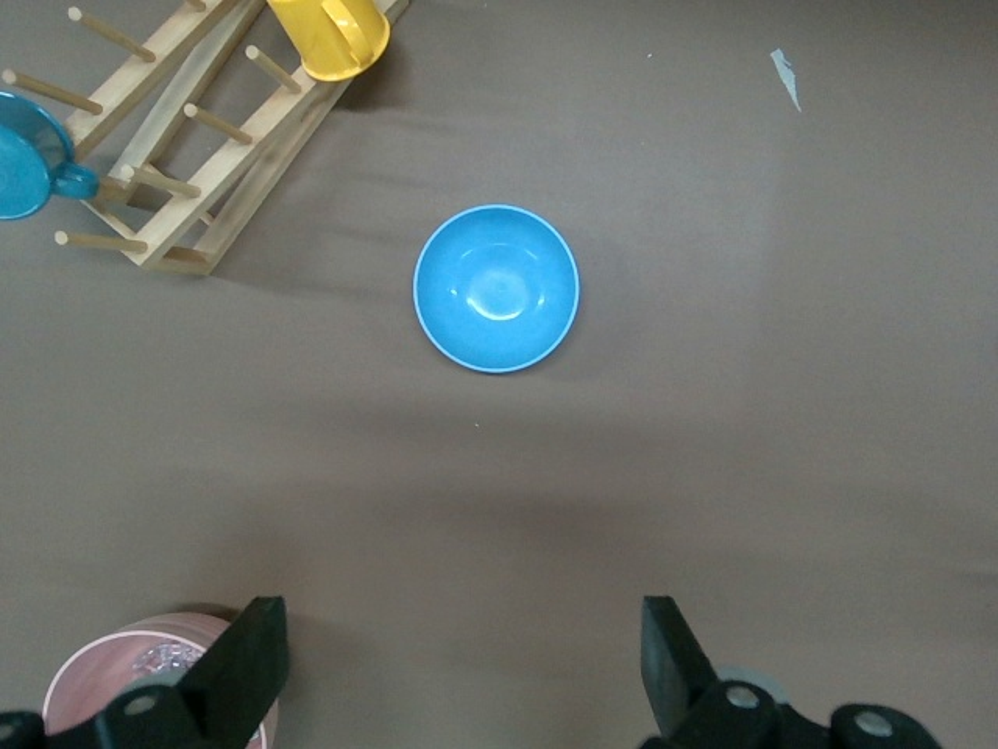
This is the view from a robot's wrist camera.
Determine the axial distance between the fingertips and the blue bowl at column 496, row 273. Reply in plain English.
=> The fingertips would draw level with the blue bowl after a forward move of 0.371 m.
What lateral offset separates the blue bowl from the gripper's fingertips? Reply in plain English.
=> The side-to-side move that centers the gripper on the blue bowl is 0.003 m right.
